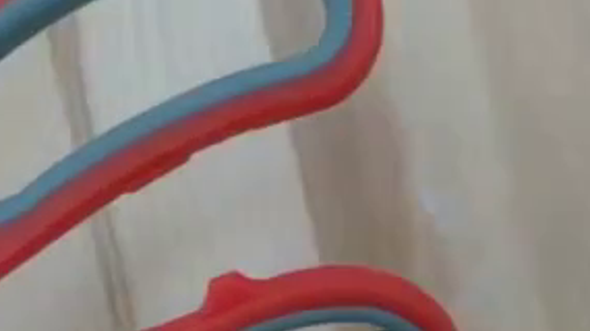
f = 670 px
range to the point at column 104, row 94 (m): 0.160
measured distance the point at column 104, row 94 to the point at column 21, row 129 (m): 0.020
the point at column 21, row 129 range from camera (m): 0.160
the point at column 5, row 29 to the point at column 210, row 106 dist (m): 0.027
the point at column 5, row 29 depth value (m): 0.093
